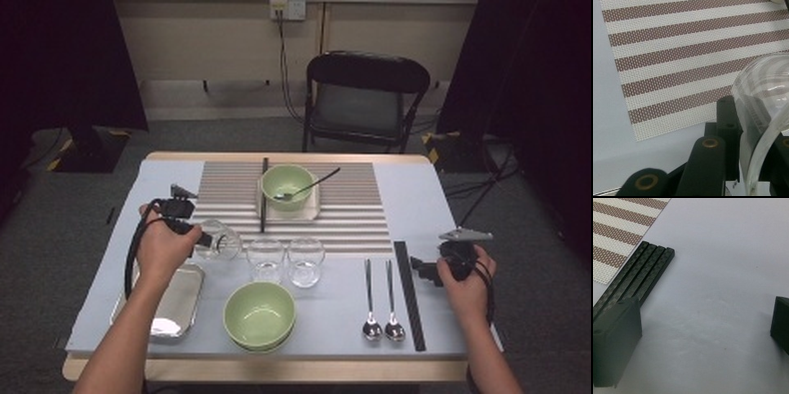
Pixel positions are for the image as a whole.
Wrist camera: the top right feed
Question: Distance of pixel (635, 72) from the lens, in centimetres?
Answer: Its depth is about 17.2 cm.

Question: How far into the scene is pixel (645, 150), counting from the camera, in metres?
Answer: Around 0.161 m.

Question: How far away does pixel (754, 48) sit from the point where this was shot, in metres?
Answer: Its depth is about 0.188 m.

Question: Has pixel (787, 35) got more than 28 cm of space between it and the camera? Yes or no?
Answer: no

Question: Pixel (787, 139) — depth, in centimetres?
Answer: 7.4 cm or so.

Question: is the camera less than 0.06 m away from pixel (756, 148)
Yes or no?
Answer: no

